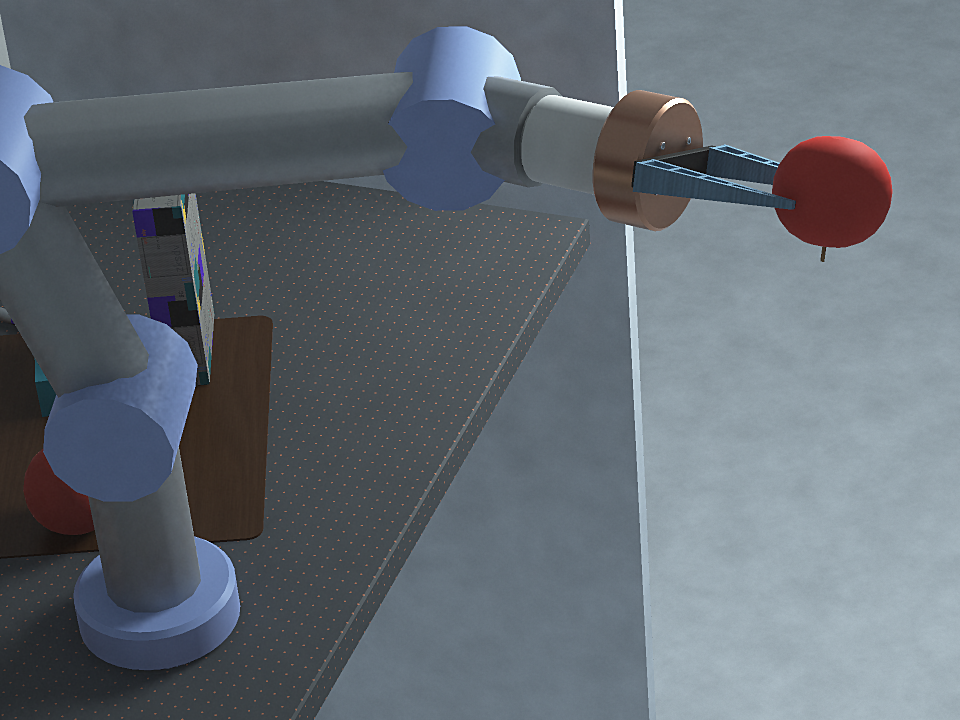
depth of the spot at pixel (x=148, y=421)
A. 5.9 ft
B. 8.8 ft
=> A.
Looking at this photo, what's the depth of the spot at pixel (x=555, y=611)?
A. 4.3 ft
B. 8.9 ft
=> B.
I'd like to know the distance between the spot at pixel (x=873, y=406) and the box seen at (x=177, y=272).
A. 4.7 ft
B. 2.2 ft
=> A.
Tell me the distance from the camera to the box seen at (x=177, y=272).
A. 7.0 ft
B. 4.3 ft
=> A.
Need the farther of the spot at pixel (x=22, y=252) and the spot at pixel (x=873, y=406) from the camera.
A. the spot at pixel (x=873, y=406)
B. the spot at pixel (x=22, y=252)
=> A.
